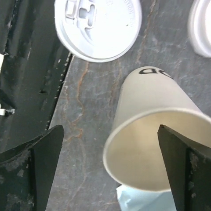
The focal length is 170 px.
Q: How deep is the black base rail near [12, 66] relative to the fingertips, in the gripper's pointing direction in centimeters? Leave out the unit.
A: 6.3
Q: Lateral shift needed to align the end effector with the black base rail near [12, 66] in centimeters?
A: 9.9 to the left
